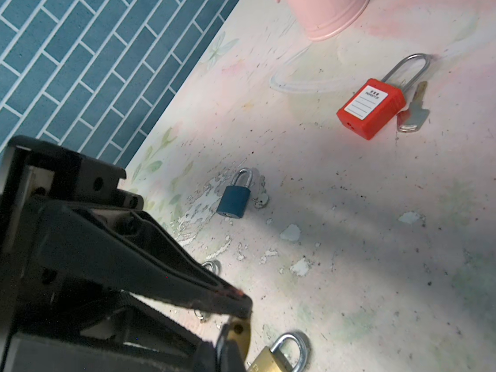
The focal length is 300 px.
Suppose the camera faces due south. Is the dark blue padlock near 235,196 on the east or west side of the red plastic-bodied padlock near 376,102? East.
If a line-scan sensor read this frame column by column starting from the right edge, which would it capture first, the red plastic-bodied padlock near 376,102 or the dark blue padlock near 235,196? The red plastic-bodied padlock.
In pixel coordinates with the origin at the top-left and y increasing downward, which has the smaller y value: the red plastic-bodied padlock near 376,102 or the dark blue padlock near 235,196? The red plastic-bodied padlock.
